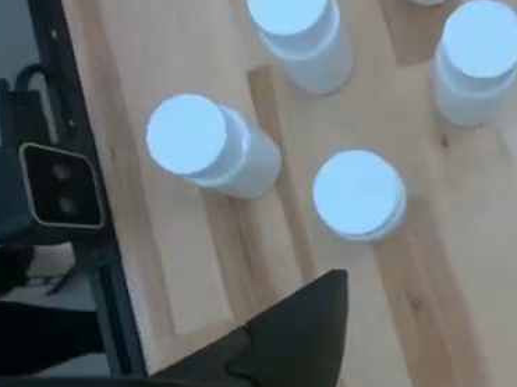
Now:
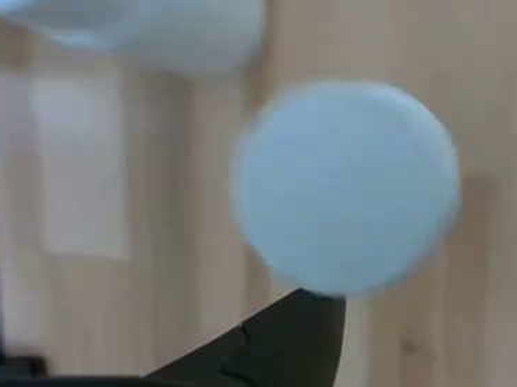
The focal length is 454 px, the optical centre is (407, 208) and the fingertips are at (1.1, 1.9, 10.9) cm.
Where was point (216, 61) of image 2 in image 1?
[266, 183]
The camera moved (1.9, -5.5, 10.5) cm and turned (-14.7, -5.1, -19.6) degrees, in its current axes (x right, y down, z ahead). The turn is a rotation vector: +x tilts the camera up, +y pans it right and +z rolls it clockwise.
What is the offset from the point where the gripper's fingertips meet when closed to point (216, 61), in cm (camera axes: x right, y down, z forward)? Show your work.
Match in image 1: (266, 183)
Lens distortion: small
Without the rotation = (266, 183) rotated by (14.7, 5.1, 19.6) degrees = (339, 24)
Shift in x = 339 - 216 = 123 px
Pixels from centre = 339 - 407 = -68 px
Depth = (focal length * move right - pixels from centre * move ahead) / shift = (454 * 1.9 - (-68) * 10.5) / 123 = (862.6 - (-714)) / 123 = 1576.6 / 123 = 12.8 cm
Right of the camera = (x - centre x) * depth / focal length = (216 - 407) * 12.8 / 454 = -5.4 cm
Down from the camera = (y - centre y) * depth / focal length = (61 - 208) * 12.8 / 454 = -4.1 cm
Offset = (right, down, depth) - fingertips = (-5.4, -4.1, 12.8) - (1.1, 1.9, 10.9) = (-6.5, -6.0, 1.9) cm
Between the fingers? no
